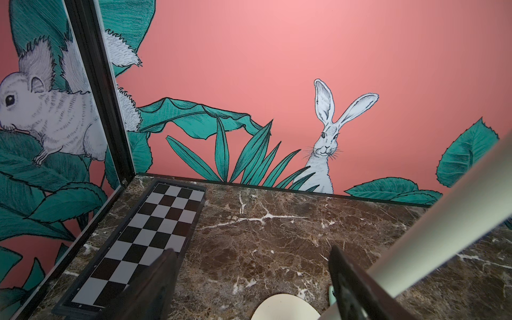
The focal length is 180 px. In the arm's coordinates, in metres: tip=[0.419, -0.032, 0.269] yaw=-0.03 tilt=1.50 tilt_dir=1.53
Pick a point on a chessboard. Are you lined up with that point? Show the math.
Chessboard: pixel (157, 227)
Going straight down, the gripper lands: below the picture
Error right in the picture ≈ -0.143 m
Error up in the picture ≈ 0.166 m
Picture right, in the arm's axes = (cos(yaw), sin(yaw)) = (cos(-0.03), sin(-0.03)) = (1.000, -0.030)
Picture up, in the arm's axes = (-sin(yaw), cos(yaw)) = (0.030, 1.000)
Move = error right × picture right + error up × picture up = -0.143 × (1.000, -0.030) + 0.166 × (0.030, 1.000) = (-0.138, 0.170) m
Goal = tip + move = (0.419, -0.032) + (-0.138, 0.170) = (0.281, 0.138) m
Length of the move = √((-0.138)² + 0.170²) = 0.219 m
Lined up (within 0.02 m)? 0.219 ≥ 0.02, so no
